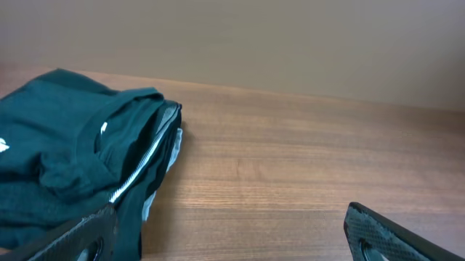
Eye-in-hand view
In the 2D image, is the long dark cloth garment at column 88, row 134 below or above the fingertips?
The long dark cloth garment at column 88, row 134 appears above the fingertips in the 2D image.
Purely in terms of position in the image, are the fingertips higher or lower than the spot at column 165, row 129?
In the image, the fingertips appear lower than the spot at column 165, row 129.
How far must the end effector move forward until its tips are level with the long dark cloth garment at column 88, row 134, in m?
Roughly 0.170 metres ahead of the tips.
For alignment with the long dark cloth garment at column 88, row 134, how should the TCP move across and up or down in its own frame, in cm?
Move 16.7 centimetres to the left and 5.0 centimetres down.
